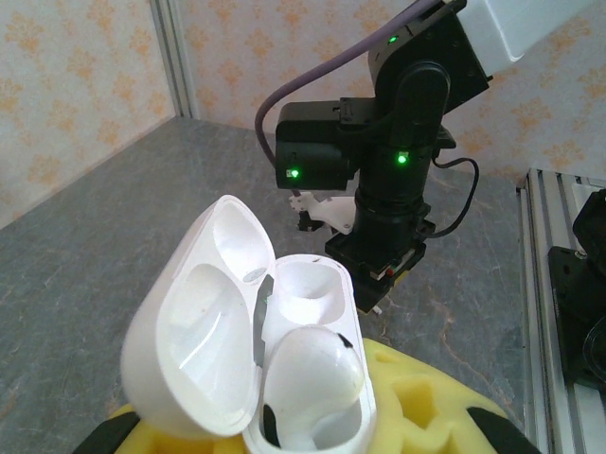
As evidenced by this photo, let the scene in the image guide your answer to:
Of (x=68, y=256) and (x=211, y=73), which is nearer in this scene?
(x=68, y=256)

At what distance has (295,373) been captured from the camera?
57mm

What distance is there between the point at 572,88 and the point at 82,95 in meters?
0.791

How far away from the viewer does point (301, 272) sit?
3.71 inches

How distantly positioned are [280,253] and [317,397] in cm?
44.6

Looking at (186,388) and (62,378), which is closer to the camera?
(186,388)

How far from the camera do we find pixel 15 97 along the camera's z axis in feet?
1.760

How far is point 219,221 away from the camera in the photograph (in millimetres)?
81

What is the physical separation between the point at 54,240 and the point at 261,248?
549mm

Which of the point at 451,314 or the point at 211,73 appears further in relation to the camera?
the point at 211,73

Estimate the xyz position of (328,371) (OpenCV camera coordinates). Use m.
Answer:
(0.004, 0.022, 0.056)

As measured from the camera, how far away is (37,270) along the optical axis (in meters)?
0.481

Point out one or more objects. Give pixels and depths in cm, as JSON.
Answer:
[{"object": "case", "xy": [230, 373], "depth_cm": 5.6}]

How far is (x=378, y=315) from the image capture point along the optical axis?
0.425 metres

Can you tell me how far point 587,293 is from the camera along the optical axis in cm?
39.4

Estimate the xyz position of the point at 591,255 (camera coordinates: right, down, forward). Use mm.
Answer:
(288, 28, 363)

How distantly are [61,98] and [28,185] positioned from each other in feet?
0.491

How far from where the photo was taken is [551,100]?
584 millimetres
